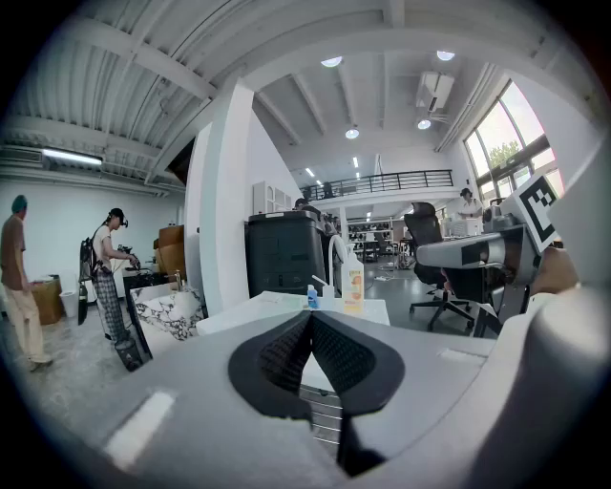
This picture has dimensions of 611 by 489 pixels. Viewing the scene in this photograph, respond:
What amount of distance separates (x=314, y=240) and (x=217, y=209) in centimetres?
67.1

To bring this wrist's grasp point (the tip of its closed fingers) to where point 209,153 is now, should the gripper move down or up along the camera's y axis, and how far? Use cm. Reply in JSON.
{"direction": "up", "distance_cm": 68.5}

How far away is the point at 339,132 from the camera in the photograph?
5031mm

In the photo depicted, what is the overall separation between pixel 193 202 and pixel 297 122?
17.338 ft

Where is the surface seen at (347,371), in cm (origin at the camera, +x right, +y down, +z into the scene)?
(2.2, 7.4, 6.5)

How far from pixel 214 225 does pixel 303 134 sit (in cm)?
641.5

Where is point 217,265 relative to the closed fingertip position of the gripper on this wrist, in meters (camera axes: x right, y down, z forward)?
(-0.550, 0.093, 0.665)

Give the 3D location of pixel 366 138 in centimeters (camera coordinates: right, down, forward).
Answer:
(234.5, -414.8, 488.2)

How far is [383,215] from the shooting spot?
571.0cm

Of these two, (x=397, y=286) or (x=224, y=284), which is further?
(x=397, y=286)

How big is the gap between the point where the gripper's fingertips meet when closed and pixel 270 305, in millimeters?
680

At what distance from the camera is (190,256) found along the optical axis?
1389 millimetres

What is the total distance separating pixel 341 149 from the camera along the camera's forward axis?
5.315 meters

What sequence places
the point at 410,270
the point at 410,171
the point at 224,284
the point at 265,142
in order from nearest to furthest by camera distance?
the point at 224,284
the point at 265,142
the point at 410,270
the point at 410,171

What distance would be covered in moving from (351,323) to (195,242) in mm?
1923

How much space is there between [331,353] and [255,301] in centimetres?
77.6

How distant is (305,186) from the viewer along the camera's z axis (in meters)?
6.630

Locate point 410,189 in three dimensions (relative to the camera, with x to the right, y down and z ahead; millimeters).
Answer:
(3966, -2024, 4760)

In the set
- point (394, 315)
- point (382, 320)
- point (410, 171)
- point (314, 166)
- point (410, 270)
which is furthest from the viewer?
point (314, 166)

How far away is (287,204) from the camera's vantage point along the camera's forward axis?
9.713 feet

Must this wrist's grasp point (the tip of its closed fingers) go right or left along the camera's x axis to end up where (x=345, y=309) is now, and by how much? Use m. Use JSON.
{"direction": "right", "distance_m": 0.155}

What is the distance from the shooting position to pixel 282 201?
2755 mm

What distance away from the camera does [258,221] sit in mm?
991

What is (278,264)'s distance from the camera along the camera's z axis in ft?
3.271

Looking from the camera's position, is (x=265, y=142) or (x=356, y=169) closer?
(x=265, y=142)

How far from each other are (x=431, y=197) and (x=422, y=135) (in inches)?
100.90
